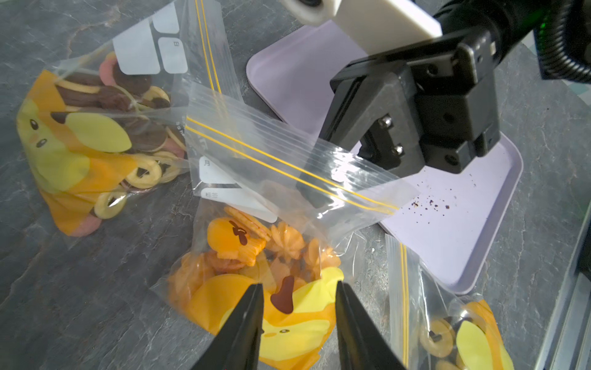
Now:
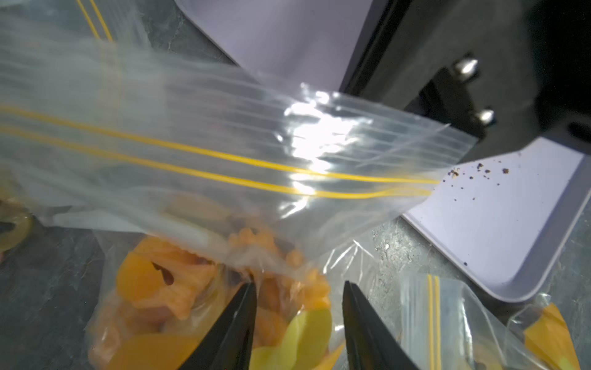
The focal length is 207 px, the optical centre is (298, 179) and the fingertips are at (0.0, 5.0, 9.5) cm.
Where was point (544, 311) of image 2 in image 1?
[478, 303]
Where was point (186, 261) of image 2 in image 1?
[254, 229]
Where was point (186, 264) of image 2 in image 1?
[255, 230]
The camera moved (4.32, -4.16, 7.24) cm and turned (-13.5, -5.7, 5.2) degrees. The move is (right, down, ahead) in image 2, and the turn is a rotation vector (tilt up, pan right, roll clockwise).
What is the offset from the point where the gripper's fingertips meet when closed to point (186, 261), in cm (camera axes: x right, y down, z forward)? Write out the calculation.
Same point in image 1: (254, 229)
Lens distortion: small
Corrected for the turn = (254, 229) rotated by (13.5, 5.7, -5.2) degrees = (278, 182)
Parallax in x = 278 - 186 = 92 px
Pixels from centre = 278 - 298 = -20 px
Depth = (focal length * move right - pixels from centre * move ahead) / parallax = (207 * 4.32 - (-20) * 7.24) / 92 = (894.24 - (-144.8)) / 92 = 1039.04 / 92 = 11.3 cm
Right of the camera ~ -6.1 cm
Down from the camera ~ 4.2 cm
From the fingertips = (right, down, depth) - fingertips = (-6.1, 4.2, 11.3) - (0.0, 5.0, 9.5) = (-6.1, -0.8, 1.8) cm
Between the fingers? no
